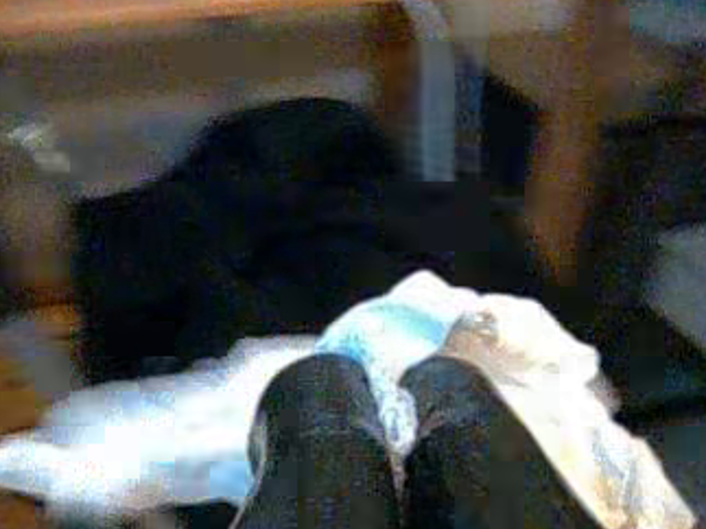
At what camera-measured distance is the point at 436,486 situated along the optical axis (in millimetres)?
70

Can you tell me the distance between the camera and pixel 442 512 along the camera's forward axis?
0.223 feet

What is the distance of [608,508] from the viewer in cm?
10.9

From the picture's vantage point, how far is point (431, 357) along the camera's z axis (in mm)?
98

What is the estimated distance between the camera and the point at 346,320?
0.118 metres

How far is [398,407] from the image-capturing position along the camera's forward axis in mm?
86

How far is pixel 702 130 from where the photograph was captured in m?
1.042

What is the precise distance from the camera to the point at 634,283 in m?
0.977

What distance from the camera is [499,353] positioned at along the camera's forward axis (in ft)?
0.366
